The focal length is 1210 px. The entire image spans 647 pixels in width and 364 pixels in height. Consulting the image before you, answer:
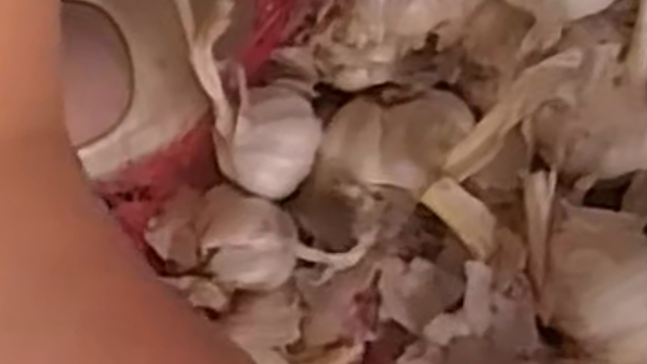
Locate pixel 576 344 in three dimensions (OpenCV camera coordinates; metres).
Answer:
(0.075, 0.048, 0.362)

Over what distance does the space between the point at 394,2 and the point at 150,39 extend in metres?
0.106

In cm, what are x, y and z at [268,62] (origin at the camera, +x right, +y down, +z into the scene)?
(-1.9, -4.2, 42.3)

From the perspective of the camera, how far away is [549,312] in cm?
37.6

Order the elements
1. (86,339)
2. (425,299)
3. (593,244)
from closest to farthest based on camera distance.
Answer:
(86,339)
(593,244)
(425,299)

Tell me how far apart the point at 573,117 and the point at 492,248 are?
0.166 feet

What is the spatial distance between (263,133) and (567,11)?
0.349 ft

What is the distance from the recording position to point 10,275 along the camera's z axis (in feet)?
0.533

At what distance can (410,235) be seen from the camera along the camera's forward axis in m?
0.410

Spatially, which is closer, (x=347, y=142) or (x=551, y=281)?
(x=551, y=281)

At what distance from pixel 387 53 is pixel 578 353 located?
0.120 metres

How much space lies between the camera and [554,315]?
0.366m

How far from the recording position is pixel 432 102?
41.0 centimetres

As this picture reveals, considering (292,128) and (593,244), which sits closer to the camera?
(593,244)

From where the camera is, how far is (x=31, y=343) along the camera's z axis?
0.518 feet

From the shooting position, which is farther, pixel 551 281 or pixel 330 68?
pixel 330 68

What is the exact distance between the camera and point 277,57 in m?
0.421

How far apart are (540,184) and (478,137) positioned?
0.027 m

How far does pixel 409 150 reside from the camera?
403mm

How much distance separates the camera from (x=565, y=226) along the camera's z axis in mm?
367

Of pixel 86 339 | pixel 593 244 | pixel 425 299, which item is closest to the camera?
pixel 86 339

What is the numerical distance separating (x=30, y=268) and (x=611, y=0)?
0.876 feet

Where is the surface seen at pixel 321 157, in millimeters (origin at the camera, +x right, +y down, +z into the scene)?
(-1, -8, 412)
